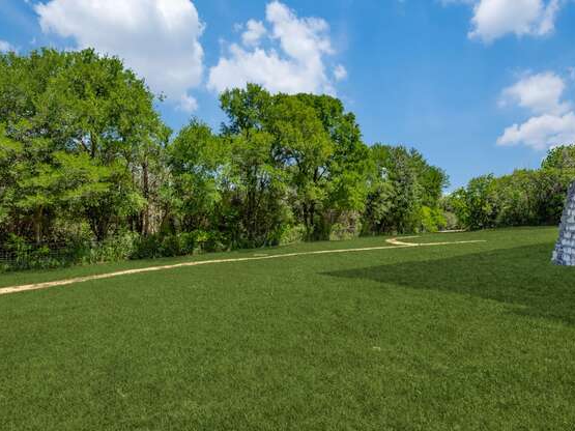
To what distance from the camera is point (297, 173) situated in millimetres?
29297

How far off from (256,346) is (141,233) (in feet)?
62.9

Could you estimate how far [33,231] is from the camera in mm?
18658

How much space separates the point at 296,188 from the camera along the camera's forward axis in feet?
96.5

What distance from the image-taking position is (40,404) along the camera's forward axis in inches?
144

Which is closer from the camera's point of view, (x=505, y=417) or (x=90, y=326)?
(x=505, y=417)

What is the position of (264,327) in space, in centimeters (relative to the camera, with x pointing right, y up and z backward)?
(-38, -186, -586)

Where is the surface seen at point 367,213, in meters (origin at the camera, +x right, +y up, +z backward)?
(8.76, 0.18, -38.73)

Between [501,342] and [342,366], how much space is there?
232 cm

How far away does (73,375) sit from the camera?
4349 millimetres

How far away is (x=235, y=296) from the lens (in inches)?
330

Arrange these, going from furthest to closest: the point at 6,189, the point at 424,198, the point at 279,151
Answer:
the point at 424,198, the point at 279,151, the point at 6,189

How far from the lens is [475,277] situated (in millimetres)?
9326

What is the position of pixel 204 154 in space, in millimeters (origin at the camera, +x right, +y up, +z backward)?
(-4810, 3527, -20541)

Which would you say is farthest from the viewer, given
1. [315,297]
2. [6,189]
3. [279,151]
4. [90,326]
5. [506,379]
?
[279,151]

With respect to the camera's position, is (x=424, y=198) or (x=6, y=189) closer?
(x=6, y=189)

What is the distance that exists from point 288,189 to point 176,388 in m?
24.7

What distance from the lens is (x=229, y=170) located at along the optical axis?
22.2m

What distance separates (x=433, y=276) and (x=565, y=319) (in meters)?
4.12

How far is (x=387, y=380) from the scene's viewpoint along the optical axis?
3882mm

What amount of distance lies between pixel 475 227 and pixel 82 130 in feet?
122

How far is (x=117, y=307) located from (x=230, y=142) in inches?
720

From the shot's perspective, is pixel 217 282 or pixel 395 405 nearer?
pixel 395 405
